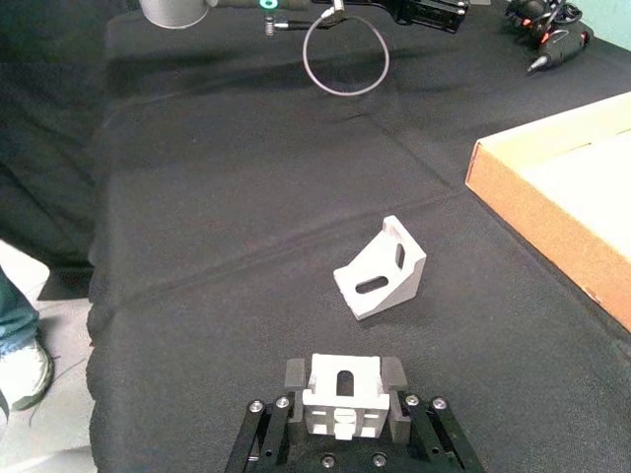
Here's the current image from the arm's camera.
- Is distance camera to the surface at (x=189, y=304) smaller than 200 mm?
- no
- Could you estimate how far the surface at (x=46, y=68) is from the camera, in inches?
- 30.8 in
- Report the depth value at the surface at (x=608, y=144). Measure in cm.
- 33.5 cm
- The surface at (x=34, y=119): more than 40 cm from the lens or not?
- yes
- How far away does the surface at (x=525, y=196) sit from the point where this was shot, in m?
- 0.252 m
